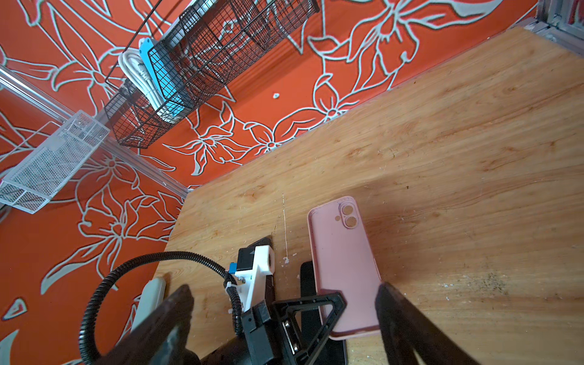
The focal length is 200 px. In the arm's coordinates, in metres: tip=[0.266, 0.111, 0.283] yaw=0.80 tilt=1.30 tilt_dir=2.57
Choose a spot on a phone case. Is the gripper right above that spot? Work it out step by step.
Phone case: pixel (333, 241)
Going straight down, the gripper lands at: (415, 356)
Offset right in the picture: about -0.015 m
Offset up in the picture: about 0.077 m
Picture right, in the arm's axes = (cos(yaw), sin(yaw)) = (cos(0.80), sin(0.80)) = (0.697, 0.717)
Picture up, in the arm's axes = (-sin(yaw), cos(yaw)) = (-0.717, 0.697)
Move = offset right * picture right + offset up * picture up = -0.015 * (0.697, 0.717) + 0.077 * (-0.717, 0.697) = (-0.066, 0.043) m
Goal = tip + move = (0.266, 0.111) + (-0.066, 0.043) = (0.200, 0.154) m
Distance to move = sqrt((-0.066)^2 + 0.043^2) = 0.079 m
Lined up (within 0.02 m)? 0.079 >= 0.02, so no
